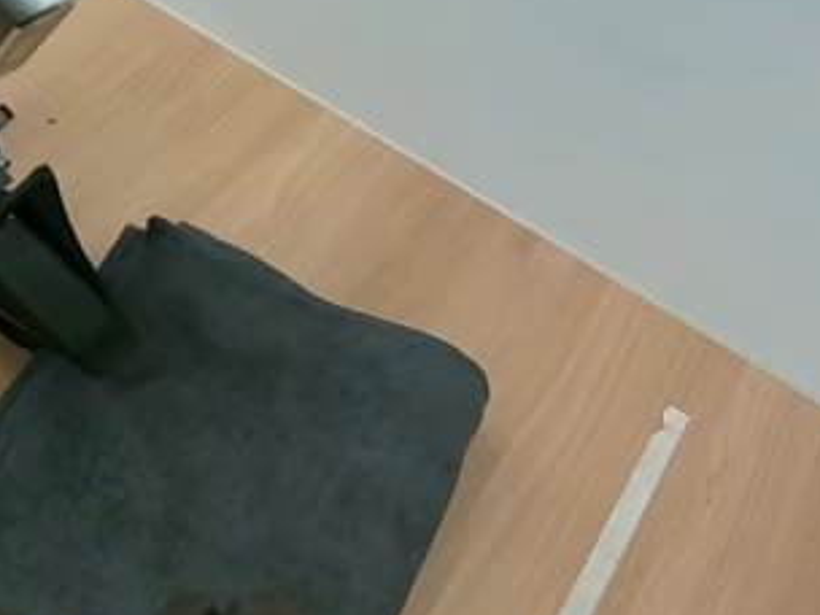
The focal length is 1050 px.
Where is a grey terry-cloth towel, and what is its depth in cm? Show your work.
Position in the image: (276, 441)
Edges: (12, 388), (416, 574)
Size in pixels = √((416 − 12)² + (574 − 388)²) = 445 px
True size ≈ 17.7 cm
Depth = focal length × true size ÷ size in pixels = 1050 × 17.7 ÷ 445 = 41.8 cm
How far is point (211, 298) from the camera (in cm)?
46.7
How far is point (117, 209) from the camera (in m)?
0.506
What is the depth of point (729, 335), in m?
0.537
